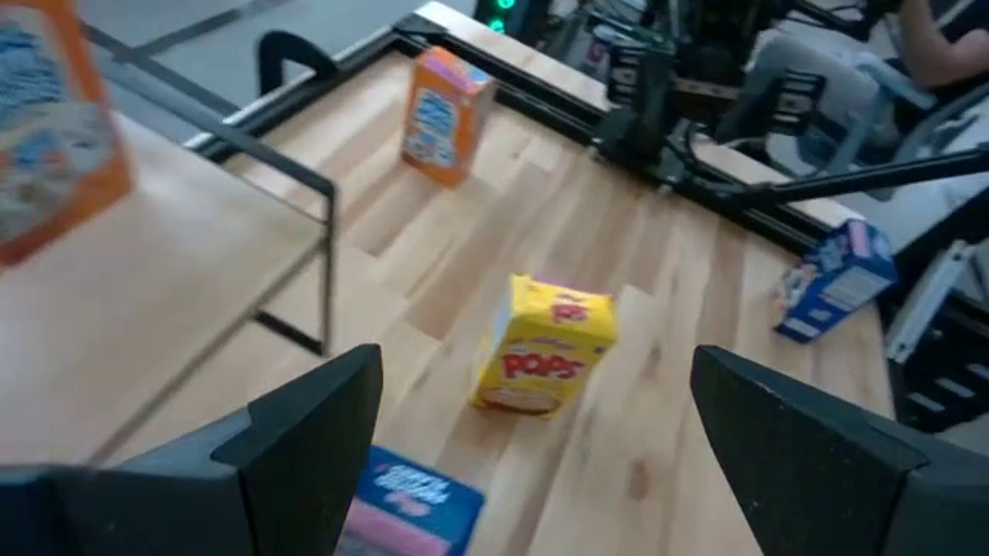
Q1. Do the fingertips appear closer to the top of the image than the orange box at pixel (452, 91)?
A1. No.

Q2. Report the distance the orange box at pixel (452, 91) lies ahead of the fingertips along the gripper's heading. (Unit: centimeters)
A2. It's 40.8 centimeters.

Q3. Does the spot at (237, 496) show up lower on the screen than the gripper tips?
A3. Yes.

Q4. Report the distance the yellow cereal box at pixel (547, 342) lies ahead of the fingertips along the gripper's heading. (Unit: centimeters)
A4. It's 20.4 centimeters.

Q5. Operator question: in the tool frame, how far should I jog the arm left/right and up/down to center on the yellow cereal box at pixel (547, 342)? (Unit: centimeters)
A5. Go 2.2 centimeters right and 9.6 centimeters down.

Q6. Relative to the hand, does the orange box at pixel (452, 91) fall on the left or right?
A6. That's left.

